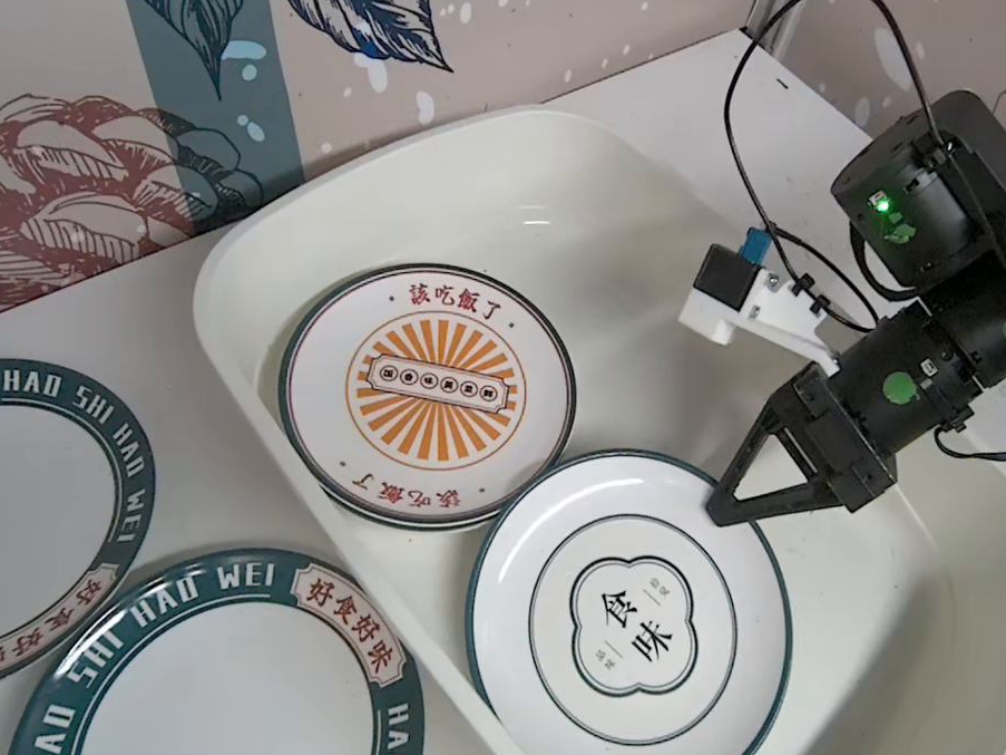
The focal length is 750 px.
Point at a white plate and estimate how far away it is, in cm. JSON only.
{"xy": [423, 368], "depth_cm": 48.6}
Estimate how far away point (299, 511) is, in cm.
43.6
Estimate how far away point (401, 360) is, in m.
0.485
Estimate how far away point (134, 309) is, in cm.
48.7
